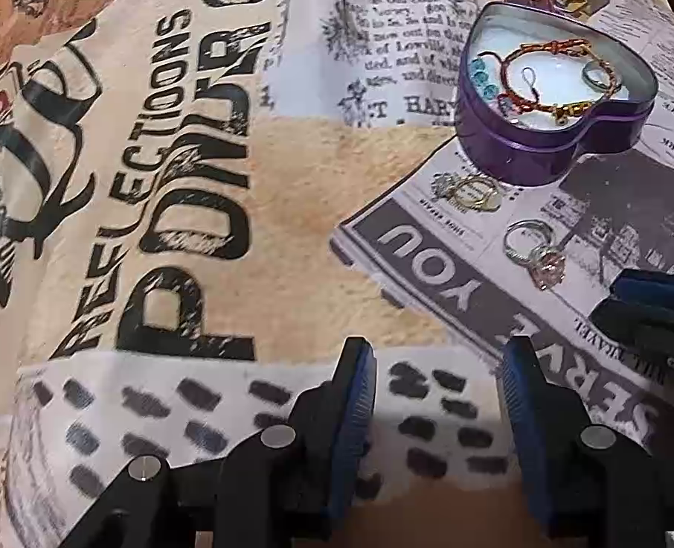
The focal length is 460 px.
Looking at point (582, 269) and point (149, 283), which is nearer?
point (149, 283)

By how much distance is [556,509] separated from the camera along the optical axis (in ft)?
0.205

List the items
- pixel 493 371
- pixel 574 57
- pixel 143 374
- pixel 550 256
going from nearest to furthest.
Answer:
1. pixel 143 374
2. pixel 493 371
3. pixel 550 256
4. pixel 574 57

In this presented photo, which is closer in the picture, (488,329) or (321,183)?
(488,329)

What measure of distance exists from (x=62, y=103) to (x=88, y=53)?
0.033 metres

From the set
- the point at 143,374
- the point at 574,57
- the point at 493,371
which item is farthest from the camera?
the point at 574,57

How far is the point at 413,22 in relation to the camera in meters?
0.222

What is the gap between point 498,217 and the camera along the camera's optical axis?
176 millimetres

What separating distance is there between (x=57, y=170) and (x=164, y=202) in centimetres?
9.8

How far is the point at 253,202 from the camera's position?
160 millimetres

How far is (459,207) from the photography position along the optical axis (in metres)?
0.182

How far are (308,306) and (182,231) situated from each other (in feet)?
0.155

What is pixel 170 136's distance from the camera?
0.642 ft

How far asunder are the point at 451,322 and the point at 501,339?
0.060 ft

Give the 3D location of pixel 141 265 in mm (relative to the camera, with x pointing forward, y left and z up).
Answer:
(132, 61, 2)

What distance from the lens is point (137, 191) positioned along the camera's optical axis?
174 mm

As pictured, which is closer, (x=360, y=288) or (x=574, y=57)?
(x=360, y=288)

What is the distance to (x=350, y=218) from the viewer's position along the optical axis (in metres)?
0.176

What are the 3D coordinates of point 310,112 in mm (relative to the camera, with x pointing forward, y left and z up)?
(191, 13, 69)

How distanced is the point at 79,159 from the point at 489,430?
0.197m

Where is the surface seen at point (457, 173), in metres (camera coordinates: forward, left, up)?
(0.192, -0.052, 0.044)

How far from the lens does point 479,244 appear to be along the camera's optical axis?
0.170m

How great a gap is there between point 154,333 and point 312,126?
0.113 m
